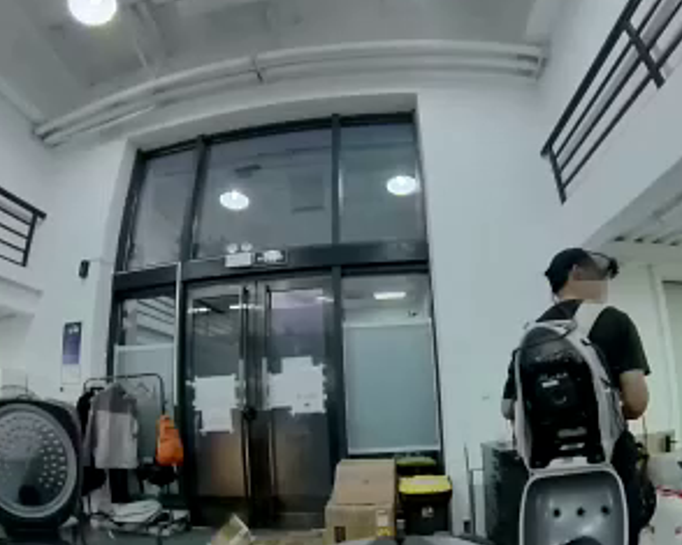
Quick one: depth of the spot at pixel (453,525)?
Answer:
2.22 m
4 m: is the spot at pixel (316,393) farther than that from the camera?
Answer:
No
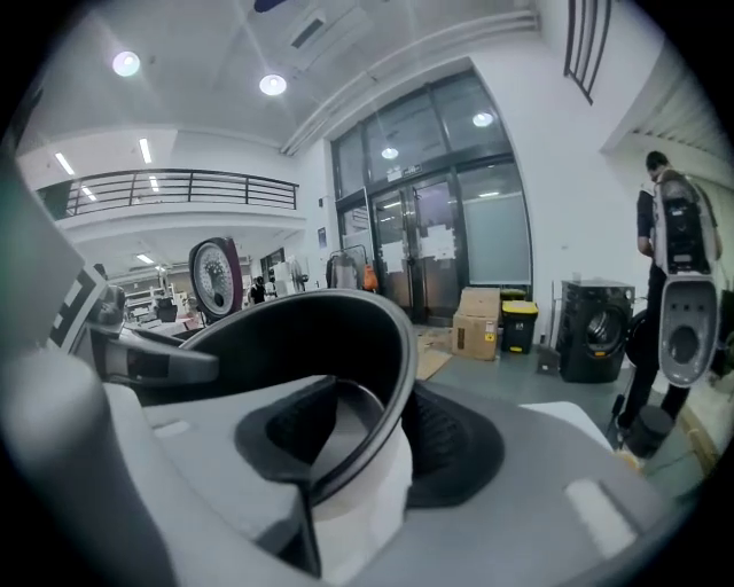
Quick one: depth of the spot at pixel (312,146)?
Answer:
3.41 m
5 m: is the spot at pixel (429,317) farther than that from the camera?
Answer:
No
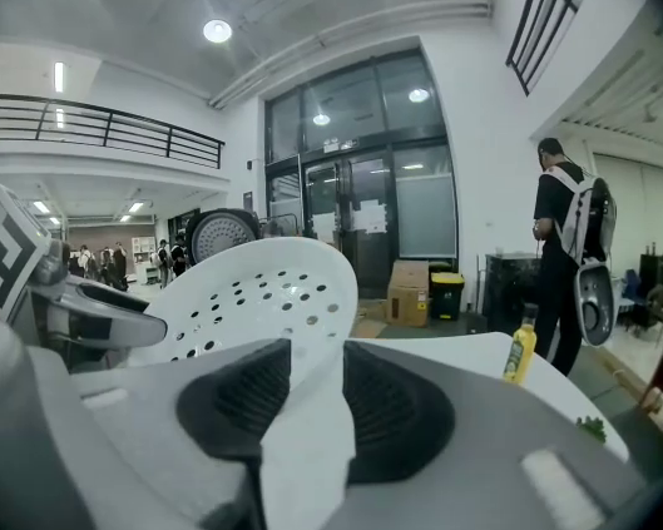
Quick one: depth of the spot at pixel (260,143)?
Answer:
3.33 m
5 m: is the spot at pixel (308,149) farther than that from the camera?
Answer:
No
